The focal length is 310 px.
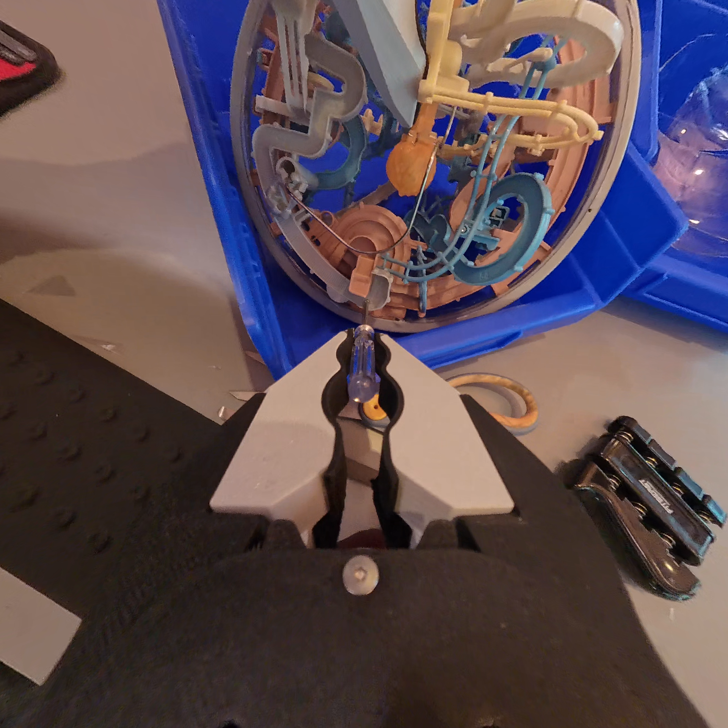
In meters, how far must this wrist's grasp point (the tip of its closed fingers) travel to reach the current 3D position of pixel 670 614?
0.253

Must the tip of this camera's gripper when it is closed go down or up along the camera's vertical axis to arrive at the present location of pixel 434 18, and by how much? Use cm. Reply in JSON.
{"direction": "up", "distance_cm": 9.9}

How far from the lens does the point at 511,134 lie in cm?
14.3

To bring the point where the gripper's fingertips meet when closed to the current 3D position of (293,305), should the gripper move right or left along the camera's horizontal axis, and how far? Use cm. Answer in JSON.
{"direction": "left", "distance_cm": 5.2}

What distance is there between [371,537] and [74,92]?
1.407ft

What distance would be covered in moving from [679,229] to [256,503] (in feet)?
0.725

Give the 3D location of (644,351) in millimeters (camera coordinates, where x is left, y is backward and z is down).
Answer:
(-224, -244, -10)

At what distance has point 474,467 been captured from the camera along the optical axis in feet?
0.236

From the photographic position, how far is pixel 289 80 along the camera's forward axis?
143mm

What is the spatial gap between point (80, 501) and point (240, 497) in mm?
150

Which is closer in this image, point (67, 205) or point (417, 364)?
point (417, 364)

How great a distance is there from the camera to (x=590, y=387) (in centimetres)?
22.9

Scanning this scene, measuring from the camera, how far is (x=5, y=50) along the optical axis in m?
0.254

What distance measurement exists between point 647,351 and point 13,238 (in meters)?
0.482

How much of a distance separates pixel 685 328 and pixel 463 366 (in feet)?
0.661

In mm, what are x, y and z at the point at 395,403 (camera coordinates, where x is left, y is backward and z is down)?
(-10, -99, 13)

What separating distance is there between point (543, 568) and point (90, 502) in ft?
0.649

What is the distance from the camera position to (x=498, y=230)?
0.171 meters

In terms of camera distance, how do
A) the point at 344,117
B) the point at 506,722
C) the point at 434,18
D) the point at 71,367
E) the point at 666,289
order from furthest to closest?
the point at 666,289, the point at 71,367, the point at 344,117, the point at 434,18, the point at 506,722

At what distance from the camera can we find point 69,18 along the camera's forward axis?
0.948ft

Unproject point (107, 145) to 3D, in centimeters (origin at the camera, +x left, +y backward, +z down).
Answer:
(21.0, -25.0, -17.9)

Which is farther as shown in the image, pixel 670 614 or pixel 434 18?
pixel 670 614

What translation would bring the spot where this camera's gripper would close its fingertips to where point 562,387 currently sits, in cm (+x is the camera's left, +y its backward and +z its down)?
(-14.7, -7.5, 3.2)

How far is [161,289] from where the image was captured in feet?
0.713

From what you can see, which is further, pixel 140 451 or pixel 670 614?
pixel 670 614

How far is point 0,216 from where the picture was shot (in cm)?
22.0

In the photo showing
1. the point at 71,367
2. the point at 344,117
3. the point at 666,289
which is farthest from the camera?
the point at 666,289
